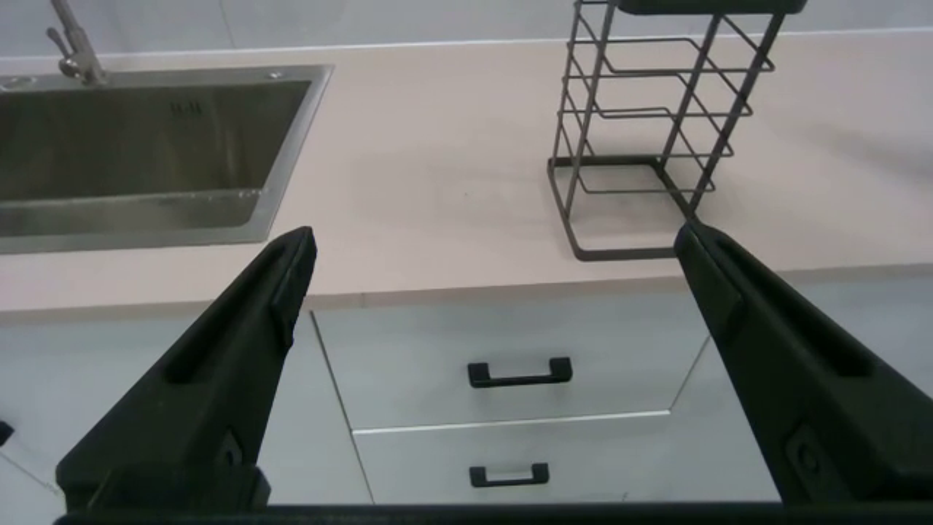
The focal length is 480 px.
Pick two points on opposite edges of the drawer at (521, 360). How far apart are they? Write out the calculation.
Real size ≈ 34.7 cm
Edge pixels: (332, 370), (698, 351)
Apparent size = √((698 - 332)² + (370 - 351)²) = 366 px
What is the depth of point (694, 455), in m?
0.621
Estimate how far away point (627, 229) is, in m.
0.416
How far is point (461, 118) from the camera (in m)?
0.595
